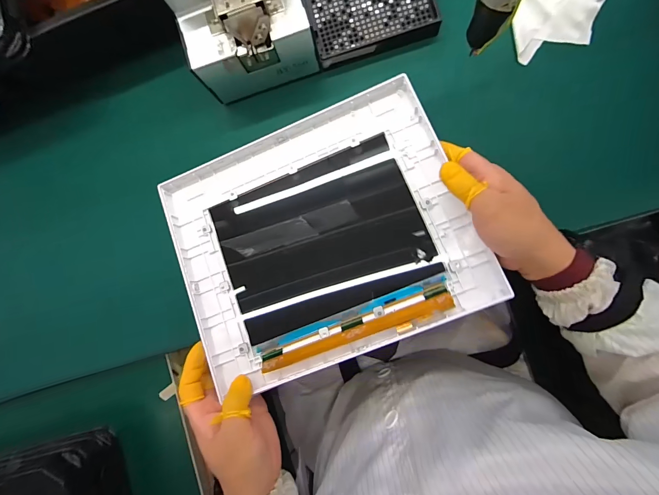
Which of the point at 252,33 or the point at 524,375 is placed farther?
the point at 524,375

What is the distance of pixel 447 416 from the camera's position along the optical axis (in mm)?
286

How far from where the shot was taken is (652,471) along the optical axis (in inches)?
7.47

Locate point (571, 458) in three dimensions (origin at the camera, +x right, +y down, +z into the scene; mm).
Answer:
(154, 134, 207)

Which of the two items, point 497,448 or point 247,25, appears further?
point 247,25

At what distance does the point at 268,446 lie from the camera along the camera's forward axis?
312 millimetres

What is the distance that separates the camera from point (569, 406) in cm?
54.9

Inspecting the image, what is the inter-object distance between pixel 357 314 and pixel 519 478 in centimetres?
17.4

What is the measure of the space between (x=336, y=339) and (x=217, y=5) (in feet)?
1.073

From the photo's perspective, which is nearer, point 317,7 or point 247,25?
point 247,25

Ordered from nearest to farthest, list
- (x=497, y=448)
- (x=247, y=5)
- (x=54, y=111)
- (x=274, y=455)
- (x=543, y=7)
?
(x=497, y=448)
(x=247, y=5)
(x=274, y=455)
(x=543, y=7)
(x=54, y=111)

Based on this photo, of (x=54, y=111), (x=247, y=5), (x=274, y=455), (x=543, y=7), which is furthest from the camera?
(x=54, y=111)

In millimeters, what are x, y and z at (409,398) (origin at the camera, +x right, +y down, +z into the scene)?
(83, 157, 340)

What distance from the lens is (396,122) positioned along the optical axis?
35.9 centimetres

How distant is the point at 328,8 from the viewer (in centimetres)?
37.2

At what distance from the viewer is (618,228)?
2.229ft

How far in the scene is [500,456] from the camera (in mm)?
224

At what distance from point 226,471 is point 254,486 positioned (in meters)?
0.030

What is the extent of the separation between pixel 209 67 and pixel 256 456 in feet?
1.213

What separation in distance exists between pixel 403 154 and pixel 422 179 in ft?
0.114

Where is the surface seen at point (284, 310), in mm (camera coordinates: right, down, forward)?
(-131, 184, 951)

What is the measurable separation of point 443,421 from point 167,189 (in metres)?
0.374

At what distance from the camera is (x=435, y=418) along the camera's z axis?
0.290m
